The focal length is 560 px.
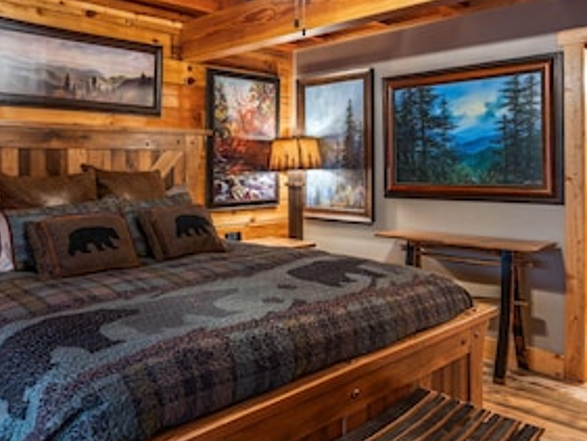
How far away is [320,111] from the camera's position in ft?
16.2

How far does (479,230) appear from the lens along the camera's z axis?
4178 millimetres

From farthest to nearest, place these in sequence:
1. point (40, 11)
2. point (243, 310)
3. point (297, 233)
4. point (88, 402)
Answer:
point (297, 233) → point (40, 11) → point (243, 310) → point (88, 402)

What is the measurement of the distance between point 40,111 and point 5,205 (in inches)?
30.9

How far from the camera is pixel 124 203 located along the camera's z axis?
3.02 metres

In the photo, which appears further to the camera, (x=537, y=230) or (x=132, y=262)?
(x=537, y=230)

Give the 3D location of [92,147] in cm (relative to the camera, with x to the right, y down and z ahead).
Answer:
(-130, -47, 343)

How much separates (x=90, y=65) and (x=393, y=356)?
8.53ft

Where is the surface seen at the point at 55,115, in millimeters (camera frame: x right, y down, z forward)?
(-1525, -668, 3358)

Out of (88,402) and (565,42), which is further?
(565,42)

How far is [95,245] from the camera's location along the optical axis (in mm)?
2519

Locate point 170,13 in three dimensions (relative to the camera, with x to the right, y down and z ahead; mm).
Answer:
(-902, -1499, 3871)

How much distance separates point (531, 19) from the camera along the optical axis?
3880 mm

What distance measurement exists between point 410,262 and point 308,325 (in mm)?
2332

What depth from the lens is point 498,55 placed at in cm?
401

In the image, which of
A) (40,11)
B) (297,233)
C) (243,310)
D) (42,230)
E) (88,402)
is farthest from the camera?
(297,233)

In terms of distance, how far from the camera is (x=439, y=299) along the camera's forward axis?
2.61 metres

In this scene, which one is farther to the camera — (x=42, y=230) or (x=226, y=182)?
(x=226, y=182)

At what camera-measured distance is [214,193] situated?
4.42 m

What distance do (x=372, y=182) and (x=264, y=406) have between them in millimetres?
3135

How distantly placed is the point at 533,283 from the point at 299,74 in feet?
8.31

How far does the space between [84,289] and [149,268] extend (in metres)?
0.48

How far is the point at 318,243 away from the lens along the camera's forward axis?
5.03m
